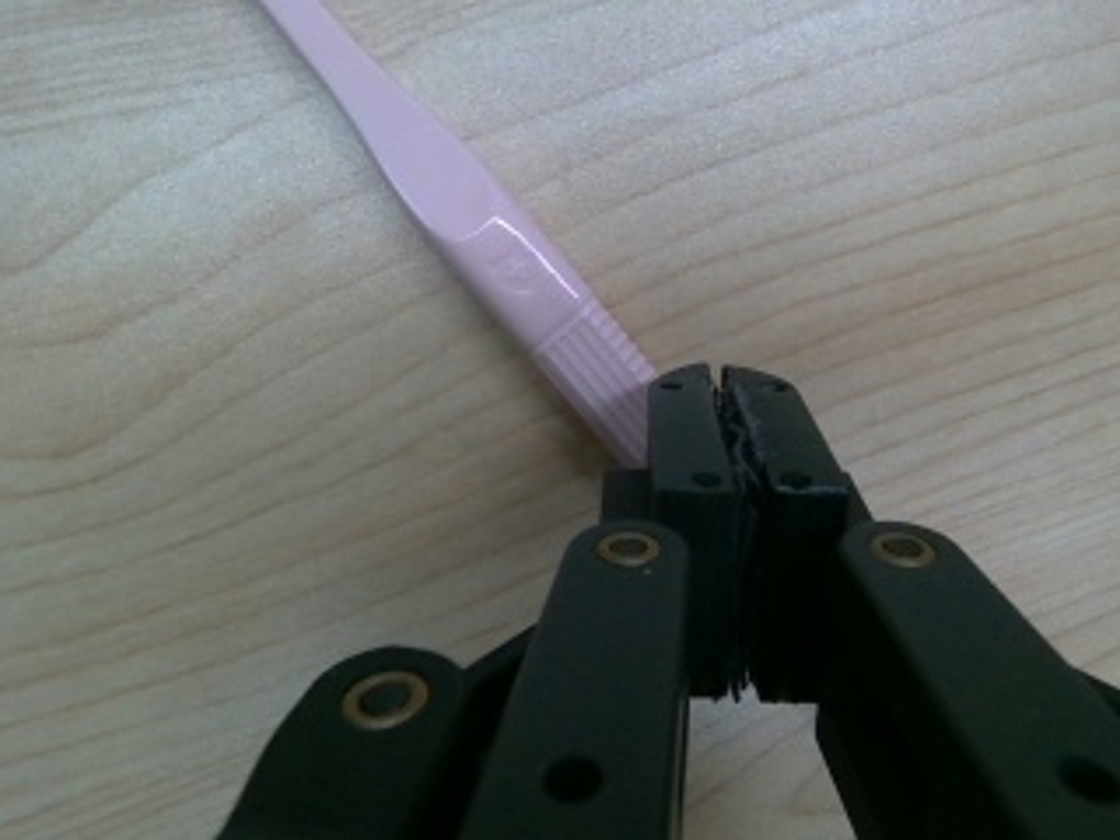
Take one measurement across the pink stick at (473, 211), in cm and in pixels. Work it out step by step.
Real span ≈ 1.2 cm
Opposite edges: (437, 242), (502, 189)
Span in pixels = √((502 − 437)² + (242 − 189)²) = 84 px
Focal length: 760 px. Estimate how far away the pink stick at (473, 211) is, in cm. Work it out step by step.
Distance from the camera = focal length × real span / span in pixels = 760 × 1.2 / 84 = 10.9 cm
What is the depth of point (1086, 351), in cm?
12.6
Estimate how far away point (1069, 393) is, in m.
0.13
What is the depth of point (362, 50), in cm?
10.0
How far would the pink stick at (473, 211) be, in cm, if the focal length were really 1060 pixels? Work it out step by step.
Distance from the camera = focal length × real span / span in pixels = 1060 × 1.2 / 84 = 15.1 cm
